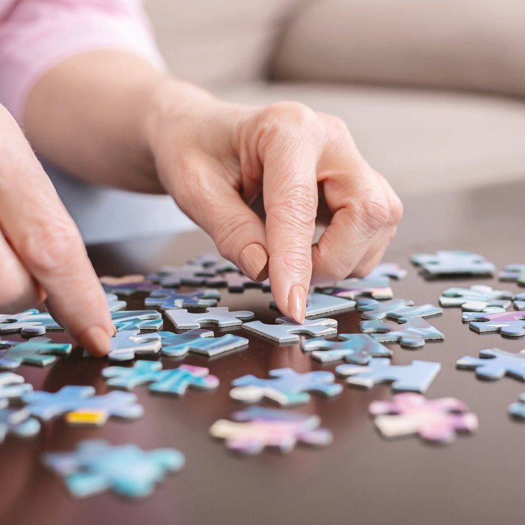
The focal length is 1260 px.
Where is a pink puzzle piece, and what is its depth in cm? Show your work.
Position in the image: (423, 417)
Edges: (369, 412), (478, 422)
Apparent size = sqrt((478 - 369)^2 + (422 - 412)^2) = 109 px
True size: about 2.6 cm
Depth = focal length * true size / apparent size = 1260 * 2.6 / 109 = 30.1 cm
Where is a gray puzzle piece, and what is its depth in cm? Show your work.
Position in the image: (82, 405)
Edges: (22, 400), (144, 407)
Apparent size = sqrt((144 - 22)^2 + (407 - 400)^2) = 122 px
True size: about 3.0 cm
Depth = focal length * true size / apparent size = 1260 * 3.0 / 122 = 31.0 cm
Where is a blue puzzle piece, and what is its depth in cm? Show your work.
Position in the image: (112, 467)
Edges: (46, 467), (183, 465)
Apparent size = sqrt((183 - 46)^2 + (467 - 465)^2) = 137 px
True size: about 3.0 cm
Depth = focal length * true size / apparent size = 1260 * 3.0 / 137 = 27.6 cm
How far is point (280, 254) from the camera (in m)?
0.388
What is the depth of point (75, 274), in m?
0.330
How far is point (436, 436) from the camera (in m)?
0.293
